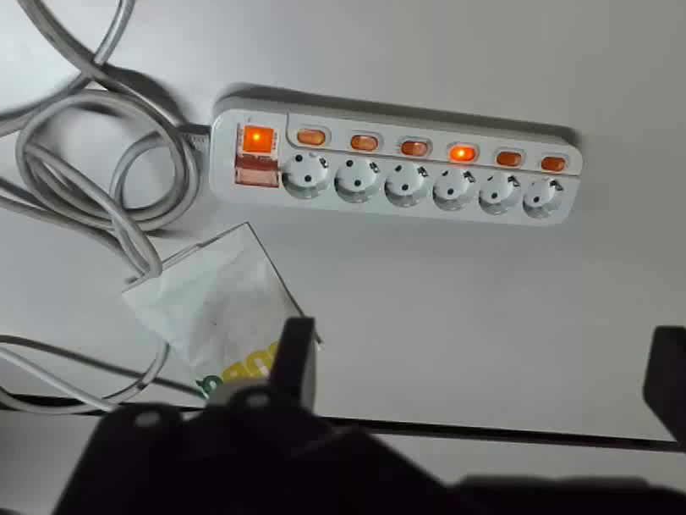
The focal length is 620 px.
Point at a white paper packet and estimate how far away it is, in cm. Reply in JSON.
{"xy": [210, 305], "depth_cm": 56.2}
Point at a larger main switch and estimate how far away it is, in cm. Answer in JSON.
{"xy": [259, 140], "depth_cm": 47.3}
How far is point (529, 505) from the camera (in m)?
0.092
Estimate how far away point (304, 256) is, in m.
0.568
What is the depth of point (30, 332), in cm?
55.2
